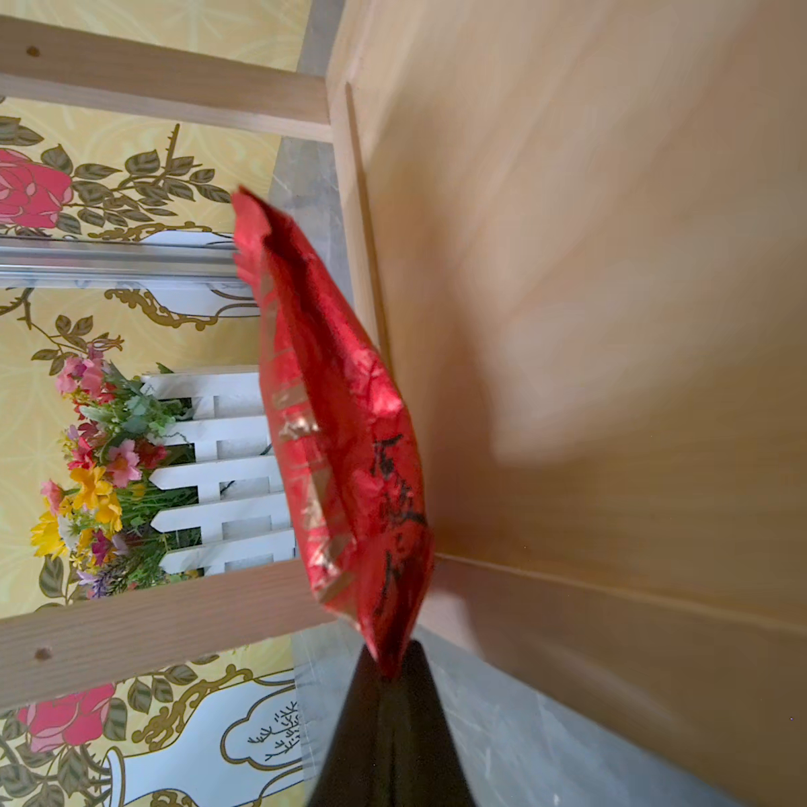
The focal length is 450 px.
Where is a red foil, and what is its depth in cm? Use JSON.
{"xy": [345, 446], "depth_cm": 9.4}
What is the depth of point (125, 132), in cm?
38.5
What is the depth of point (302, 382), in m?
0.092
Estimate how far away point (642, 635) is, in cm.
6.2
